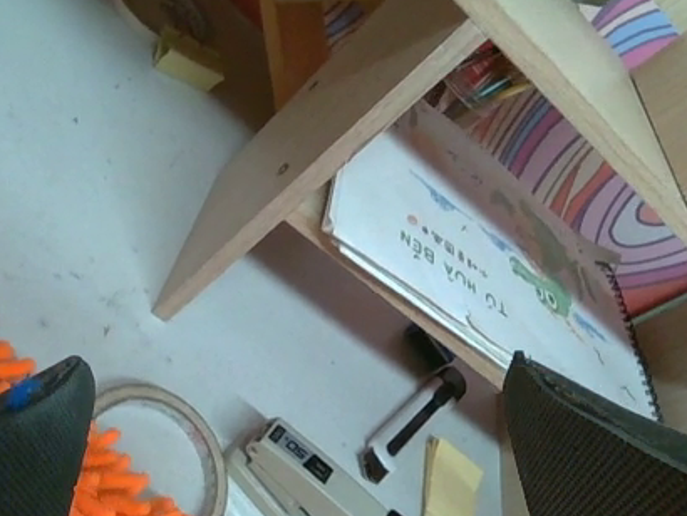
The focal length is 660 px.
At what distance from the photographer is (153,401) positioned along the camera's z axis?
1.135 feet

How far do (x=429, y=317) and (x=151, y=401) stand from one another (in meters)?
0.155

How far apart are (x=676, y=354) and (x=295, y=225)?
319 mm

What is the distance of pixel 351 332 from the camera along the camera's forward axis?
1.652ft

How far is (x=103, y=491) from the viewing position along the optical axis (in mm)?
272

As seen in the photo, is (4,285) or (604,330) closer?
(4,285)

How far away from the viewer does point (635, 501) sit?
92mm

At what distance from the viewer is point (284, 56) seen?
521mm

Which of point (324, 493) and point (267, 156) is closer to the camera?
point (324, 493)

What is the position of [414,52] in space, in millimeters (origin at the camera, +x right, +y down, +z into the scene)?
(30, -88, 290)

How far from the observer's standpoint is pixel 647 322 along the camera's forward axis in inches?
20.43

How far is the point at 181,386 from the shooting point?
368 mm

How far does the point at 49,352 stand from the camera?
0.322 metres

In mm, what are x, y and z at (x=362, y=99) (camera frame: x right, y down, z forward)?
(8, -72, 308)

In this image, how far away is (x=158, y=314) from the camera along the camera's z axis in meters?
0.381

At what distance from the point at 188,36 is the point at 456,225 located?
0.302 m

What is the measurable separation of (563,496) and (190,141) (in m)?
0.425

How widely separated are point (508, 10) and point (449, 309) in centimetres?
14.9

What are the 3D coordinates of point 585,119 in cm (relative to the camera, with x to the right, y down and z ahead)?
(9.7, -5.5, 27.3)

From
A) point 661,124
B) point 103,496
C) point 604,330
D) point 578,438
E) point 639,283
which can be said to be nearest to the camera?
point 578,438

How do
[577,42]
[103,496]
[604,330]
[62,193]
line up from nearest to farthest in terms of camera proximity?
[103,496] < [577,42] < [62,193] < [604,330]

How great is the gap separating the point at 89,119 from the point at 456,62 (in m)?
0.265

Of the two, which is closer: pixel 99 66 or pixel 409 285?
pixel 409 285
